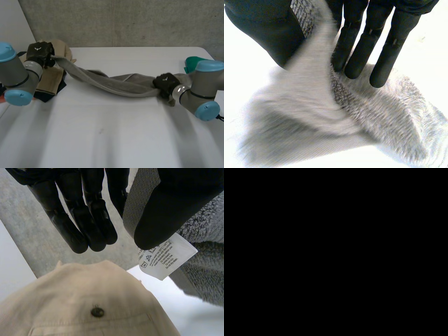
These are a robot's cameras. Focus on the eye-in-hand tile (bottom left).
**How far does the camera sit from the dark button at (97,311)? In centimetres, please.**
16.7 centimetres.

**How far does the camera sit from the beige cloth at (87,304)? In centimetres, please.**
17.9 centimetres.

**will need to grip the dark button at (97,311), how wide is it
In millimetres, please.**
15 millimetres.

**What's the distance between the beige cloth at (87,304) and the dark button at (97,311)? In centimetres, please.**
1.9 centimetres.

